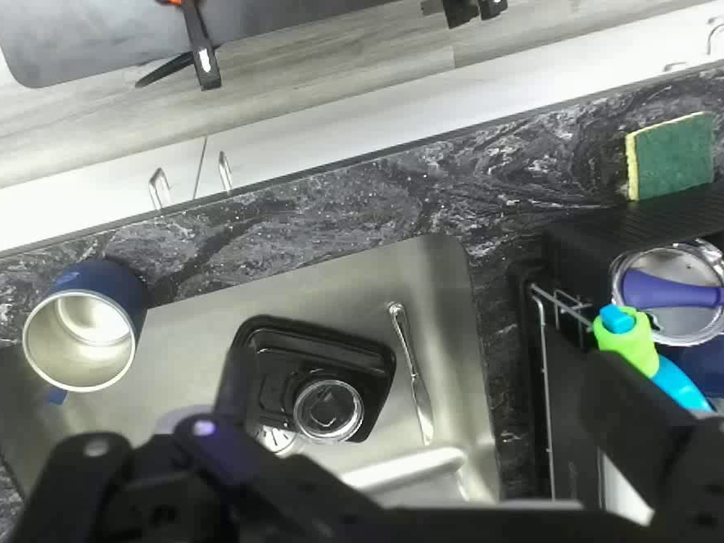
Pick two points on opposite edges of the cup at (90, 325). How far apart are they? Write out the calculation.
Real size ~ 11.8 cm
Edge pixels: (48, 383), (130, 271)
Size in pixels = sqrt((130 - 48)**2 + (383 - 271)**2) = 139 px
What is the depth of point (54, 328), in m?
0.537
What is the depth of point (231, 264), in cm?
58.0
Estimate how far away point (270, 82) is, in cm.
128.0
